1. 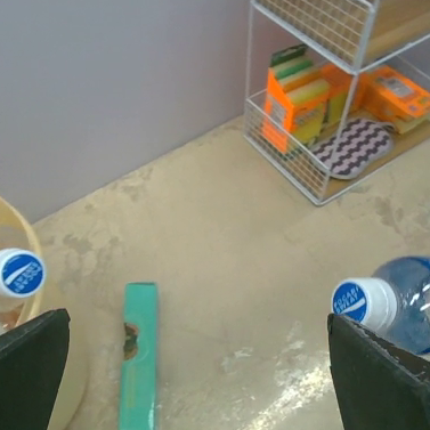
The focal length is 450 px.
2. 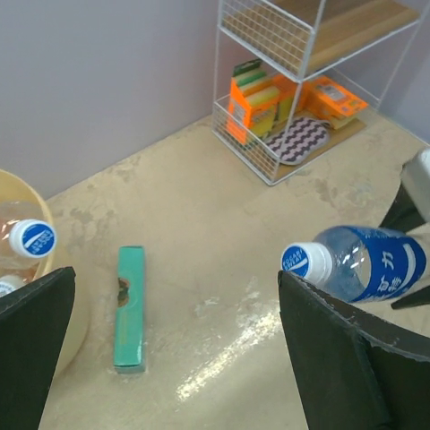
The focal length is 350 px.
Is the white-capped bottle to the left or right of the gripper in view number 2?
right

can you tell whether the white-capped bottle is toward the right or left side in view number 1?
right

